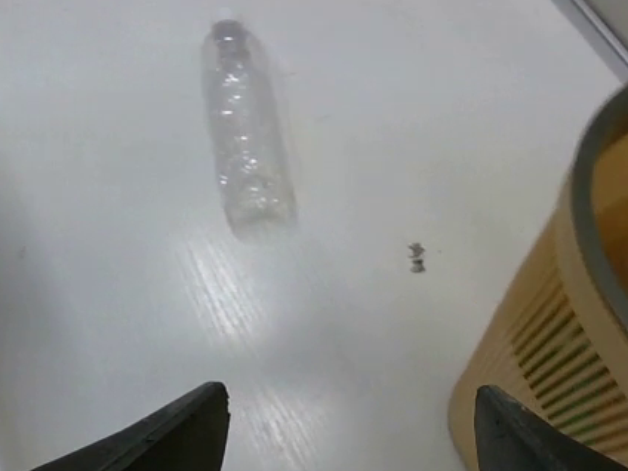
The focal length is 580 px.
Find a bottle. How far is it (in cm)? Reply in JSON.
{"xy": [251, 163], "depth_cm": 53.4}
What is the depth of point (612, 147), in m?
0.23
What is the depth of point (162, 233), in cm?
50.3
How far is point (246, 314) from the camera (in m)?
0.48
